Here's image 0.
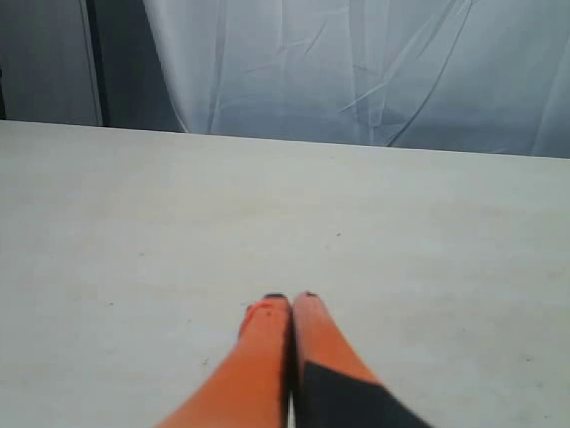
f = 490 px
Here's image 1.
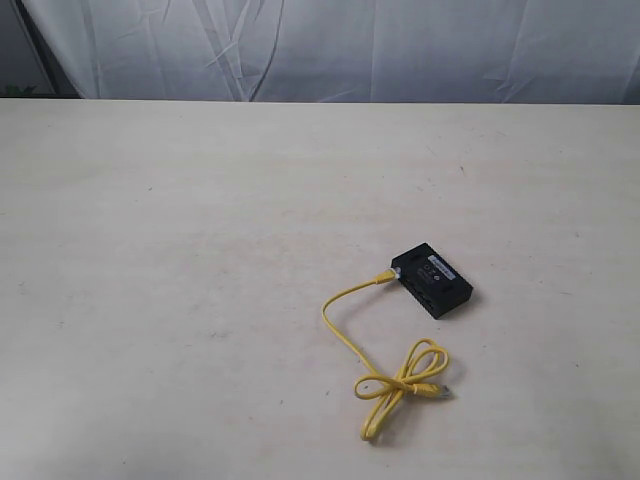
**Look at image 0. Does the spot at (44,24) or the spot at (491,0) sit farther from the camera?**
spot at (44,24)

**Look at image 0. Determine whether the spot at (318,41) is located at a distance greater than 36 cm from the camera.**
Yes.

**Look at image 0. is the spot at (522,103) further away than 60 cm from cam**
Yes.

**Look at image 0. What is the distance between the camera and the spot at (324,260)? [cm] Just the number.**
45.3

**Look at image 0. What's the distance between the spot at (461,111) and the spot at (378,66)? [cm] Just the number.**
14.8

